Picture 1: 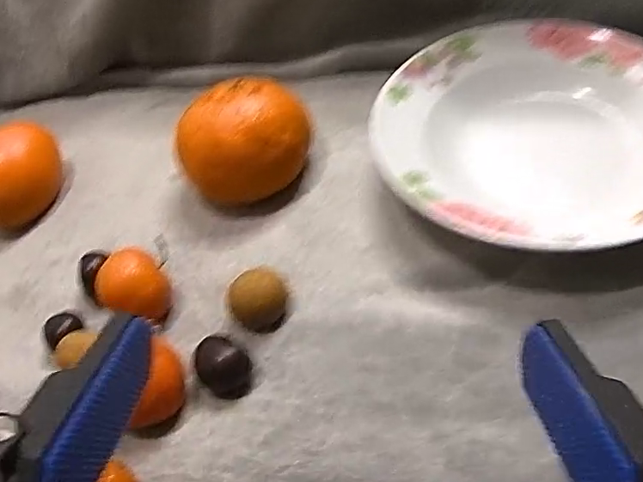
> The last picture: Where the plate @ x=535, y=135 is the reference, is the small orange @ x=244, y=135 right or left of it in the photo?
Left.
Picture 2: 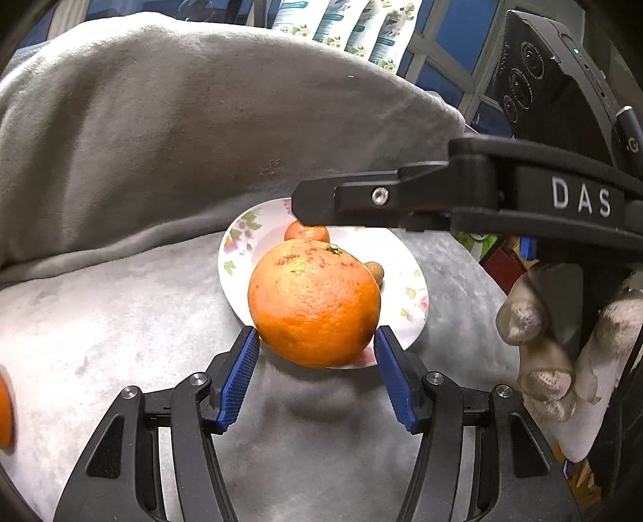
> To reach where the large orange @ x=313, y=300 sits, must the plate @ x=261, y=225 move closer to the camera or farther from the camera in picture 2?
Closer.
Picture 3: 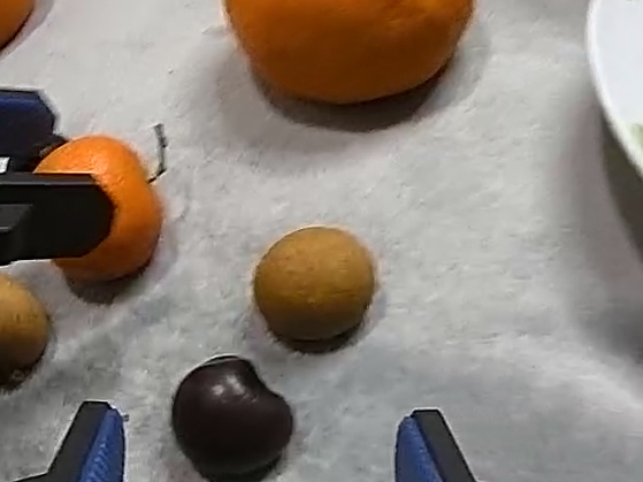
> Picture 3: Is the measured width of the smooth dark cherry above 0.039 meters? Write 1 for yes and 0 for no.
0
